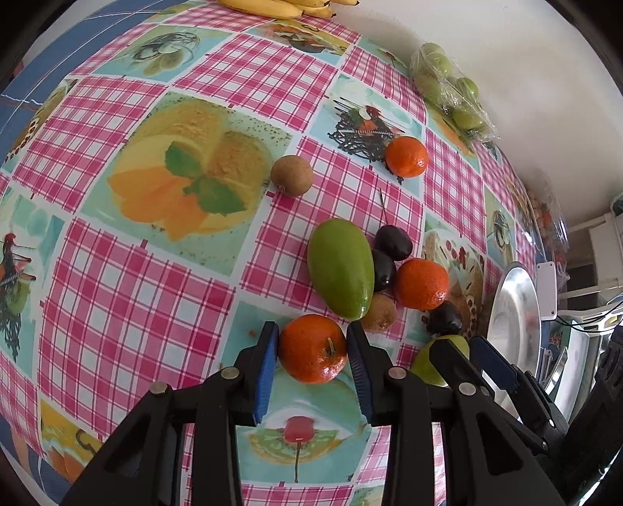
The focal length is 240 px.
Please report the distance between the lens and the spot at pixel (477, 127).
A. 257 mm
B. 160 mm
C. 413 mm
A.

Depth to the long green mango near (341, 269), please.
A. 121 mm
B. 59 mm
A.

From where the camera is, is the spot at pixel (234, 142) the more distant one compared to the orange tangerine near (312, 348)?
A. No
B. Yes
B.

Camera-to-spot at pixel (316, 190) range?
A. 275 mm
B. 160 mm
B.

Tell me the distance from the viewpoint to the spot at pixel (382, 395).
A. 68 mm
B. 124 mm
A.

